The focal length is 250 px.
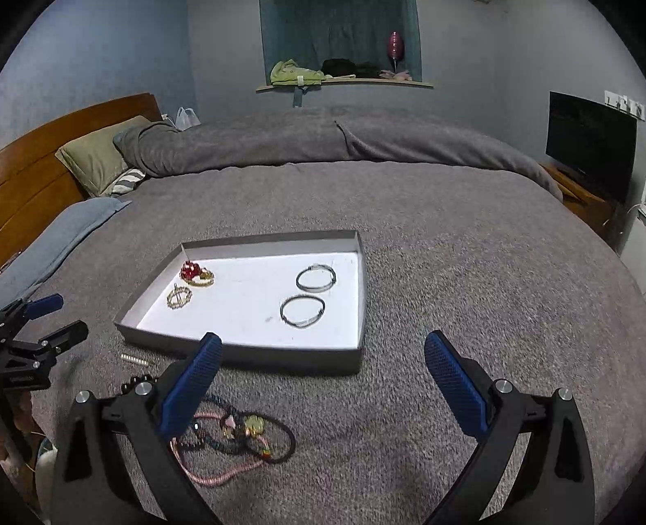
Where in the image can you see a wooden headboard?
(34, 178)

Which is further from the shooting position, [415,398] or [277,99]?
[277,99]

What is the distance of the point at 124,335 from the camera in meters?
0.229

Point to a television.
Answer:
(590,141)

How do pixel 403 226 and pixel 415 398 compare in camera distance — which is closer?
pixel 415 398

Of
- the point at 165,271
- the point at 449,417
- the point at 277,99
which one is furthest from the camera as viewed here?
the point at 277,99

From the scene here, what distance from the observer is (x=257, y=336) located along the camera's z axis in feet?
0.805

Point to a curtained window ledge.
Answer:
[345, 81]

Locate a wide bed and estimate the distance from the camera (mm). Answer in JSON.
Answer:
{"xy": [406, 251], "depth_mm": 339}

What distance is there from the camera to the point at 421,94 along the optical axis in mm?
1802

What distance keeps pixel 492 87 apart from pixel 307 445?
2.853 meters

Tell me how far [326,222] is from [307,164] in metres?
0.400

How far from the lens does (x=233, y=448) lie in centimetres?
15.2

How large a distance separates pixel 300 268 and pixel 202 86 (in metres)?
2.586

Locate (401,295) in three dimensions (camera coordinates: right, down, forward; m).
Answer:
(0.087, 0.037, 0.270)

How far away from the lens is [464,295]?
258 mm

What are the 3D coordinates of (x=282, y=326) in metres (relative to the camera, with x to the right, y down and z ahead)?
(-0.041, 0.066, 0.253)

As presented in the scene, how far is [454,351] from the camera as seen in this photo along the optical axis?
8.8 centimetres

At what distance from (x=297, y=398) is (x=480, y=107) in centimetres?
272.3

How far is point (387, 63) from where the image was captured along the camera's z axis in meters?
2.072

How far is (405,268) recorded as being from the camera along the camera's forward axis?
30.7 cm
